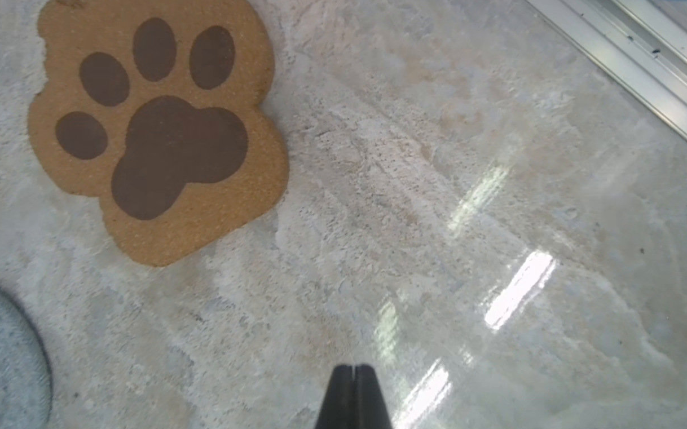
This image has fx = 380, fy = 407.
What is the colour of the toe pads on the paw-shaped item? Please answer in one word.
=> Brown
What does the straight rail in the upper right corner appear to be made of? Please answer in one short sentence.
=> The rail appears to be made of metal.
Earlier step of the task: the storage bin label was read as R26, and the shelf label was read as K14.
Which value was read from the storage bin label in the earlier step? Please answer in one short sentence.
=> The storage bin label was read as R26.
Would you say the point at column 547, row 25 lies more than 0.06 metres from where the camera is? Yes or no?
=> Yes
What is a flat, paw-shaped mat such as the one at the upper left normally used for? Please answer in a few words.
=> Protecting surfaces beneath drinks or dishes
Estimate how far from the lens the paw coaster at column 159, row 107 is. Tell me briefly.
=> Its depth is about 0.163 metres.
